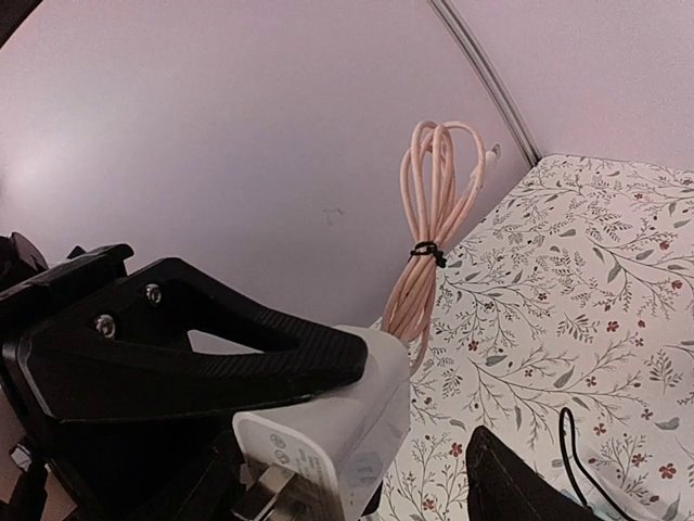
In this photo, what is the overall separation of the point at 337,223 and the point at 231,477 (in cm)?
63.6

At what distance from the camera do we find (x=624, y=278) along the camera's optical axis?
0.41 meters

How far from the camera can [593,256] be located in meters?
0.47

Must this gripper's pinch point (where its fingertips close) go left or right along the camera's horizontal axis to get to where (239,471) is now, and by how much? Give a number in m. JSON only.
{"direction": "left", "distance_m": 0.031}

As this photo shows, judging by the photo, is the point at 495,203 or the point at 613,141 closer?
the point at 613,141

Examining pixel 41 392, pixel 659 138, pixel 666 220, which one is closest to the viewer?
pixel 41 392

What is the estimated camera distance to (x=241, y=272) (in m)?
0.68

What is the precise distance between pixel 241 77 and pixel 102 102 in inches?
10.16

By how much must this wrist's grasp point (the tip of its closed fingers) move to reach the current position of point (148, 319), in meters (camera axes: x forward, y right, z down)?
(0.006, -0.062, -0.034)

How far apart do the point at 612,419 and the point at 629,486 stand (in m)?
0.08

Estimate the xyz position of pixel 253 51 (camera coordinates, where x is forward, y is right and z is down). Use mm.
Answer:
(570, -169, -365)

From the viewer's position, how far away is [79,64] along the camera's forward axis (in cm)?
47.7

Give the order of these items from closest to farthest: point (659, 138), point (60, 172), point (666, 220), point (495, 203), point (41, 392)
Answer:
1. point (41, 392)
2. point (666, 220)
3. point (659, 138)
4. point (60, 172)
5. point (495, 203)

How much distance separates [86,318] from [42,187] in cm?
67.9

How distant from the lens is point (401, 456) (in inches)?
17.65

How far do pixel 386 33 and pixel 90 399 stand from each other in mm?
742

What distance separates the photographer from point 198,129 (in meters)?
0.58

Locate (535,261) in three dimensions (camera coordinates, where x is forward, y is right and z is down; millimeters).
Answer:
(553, 305, 4)

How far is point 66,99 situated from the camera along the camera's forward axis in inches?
19.18

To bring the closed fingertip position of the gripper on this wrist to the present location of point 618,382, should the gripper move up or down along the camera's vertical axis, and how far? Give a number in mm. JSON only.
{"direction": "down", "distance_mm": 86}

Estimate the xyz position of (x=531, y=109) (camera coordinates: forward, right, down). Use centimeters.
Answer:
(67.9, 39.1, -31.8)

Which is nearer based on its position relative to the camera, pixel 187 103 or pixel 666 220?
pixel 666 220

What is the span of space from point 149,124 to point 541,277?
0.70m

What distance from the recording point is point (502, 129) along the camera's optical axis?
0.76 metres

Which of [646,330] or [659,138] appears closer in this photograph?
[646,330]

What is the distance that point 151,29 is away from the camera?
1.648ft

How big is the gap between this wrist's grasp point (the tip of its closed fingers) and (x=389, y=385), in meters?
0.03
